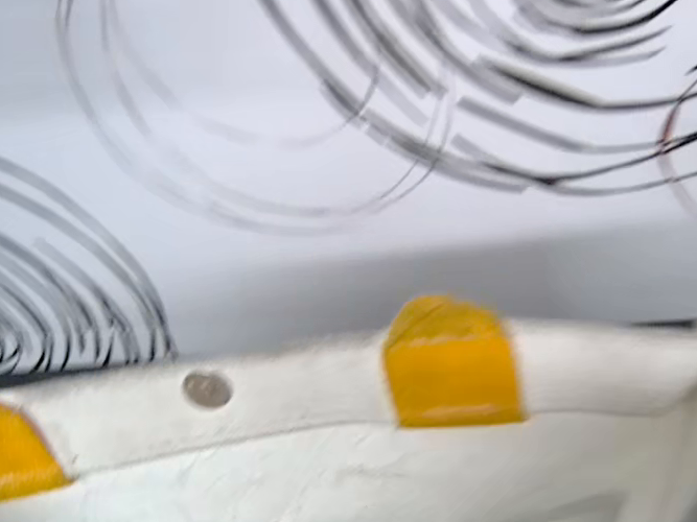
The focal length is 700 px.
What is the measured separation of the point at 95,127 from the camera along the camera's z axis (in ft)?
1.442

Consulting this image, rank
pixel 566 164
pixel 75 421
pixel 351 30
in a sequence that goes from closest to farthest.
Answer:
1. pixel 75 421
2. pixel 351 30
3. pixel 566 164

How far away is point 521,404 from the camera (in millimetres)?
195

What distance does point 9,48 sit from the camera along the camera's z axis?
415 mm

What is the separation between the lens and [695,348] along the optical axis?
6.74 inches

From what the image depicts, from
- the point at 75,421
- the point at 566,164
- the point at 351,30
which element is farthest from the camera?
the point at 566,164

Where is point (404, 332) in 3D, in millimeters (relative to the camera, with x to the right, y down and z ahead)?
(17, 19, 199)

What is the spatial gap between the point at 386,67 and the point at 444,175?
0.069 meters

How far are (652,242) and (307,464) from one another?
297mm

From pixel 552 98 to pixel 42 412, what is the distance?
0.276 metres

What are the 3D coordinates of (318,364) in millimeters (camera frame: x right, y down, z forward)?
(-7, 28, 205)

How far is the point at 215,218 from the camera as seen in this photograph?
1.535 ft

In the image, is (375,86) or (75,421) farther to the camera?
(375,86)

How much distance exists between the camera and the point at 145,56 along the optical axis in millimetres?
403

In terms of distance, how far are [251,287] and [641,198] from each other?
10.38 inches

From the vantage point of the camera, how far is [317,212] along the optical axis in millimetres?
450

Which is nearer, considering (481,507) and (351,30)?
(481,507)

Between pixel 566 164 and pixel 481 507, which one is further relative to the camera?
pixel 566 164

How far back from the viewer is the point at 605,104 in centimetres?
36.8

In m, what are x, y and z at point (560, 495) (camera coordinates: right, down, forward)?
(0.071, 0.073, 0.219)

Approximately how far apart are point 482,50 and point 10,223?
1.041 feet

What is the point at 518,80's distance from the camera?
369mm

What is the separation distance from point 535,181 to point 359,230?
0.115m
